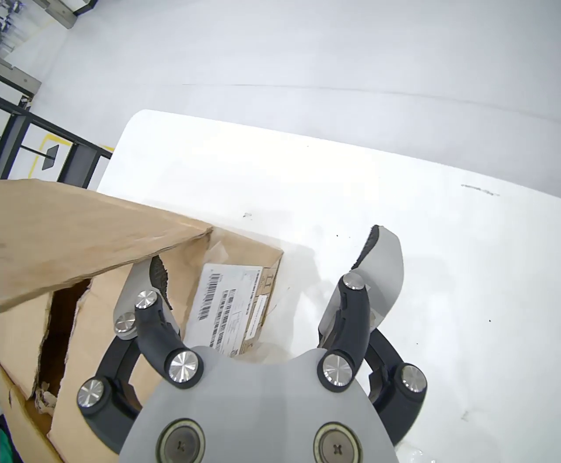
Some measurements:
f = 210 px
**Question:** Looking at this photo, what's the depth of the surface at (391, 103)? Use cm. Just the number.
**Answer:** 89.5

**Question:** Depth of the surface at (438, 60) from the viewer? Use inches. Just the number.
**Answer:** 33.3

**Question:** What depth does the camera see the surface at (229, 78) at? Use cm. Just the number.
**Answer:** 133.8

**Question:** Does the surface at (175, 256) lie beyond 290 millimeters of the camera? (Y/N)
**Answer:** N

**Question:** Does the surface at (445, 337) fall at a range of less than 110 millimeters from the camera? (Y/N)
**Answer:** N

